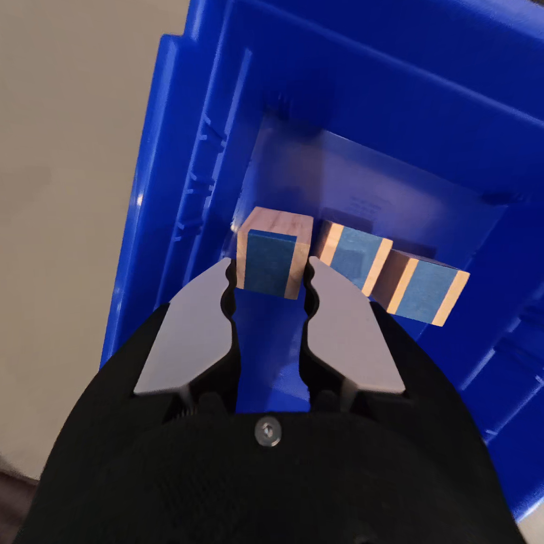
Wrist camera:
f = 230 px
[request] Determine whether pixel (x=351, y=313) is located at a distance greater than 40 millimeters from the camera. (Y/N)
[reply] Y
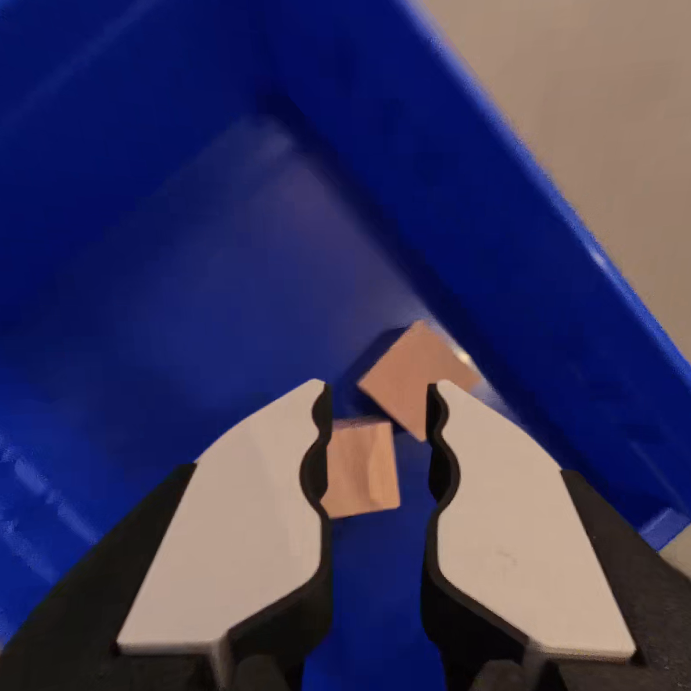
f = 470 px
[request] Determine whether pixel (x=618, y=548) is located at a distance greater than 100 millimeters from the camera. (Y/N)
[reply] N
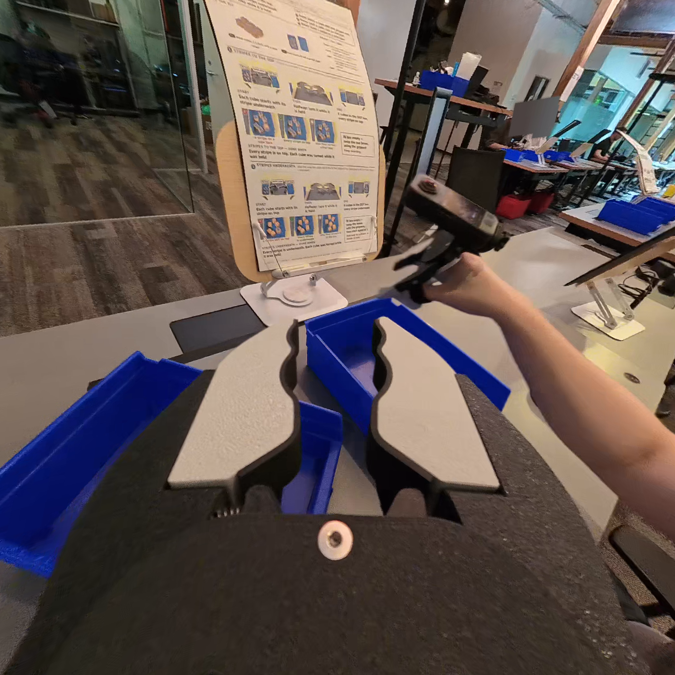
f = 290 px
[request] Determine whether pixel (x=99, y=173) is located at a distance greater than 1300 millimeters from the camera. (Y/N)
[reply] Y
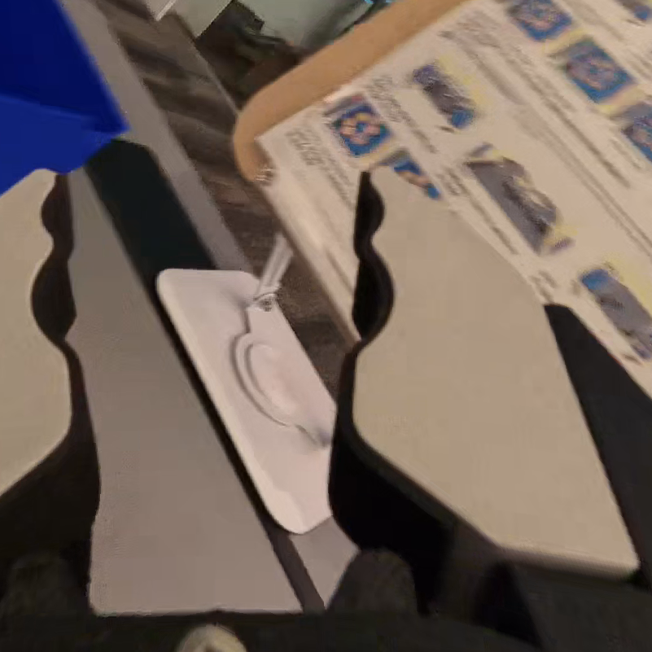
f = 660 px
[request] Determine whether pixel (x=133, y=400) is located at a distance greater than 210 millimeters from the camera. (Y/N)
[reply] Y
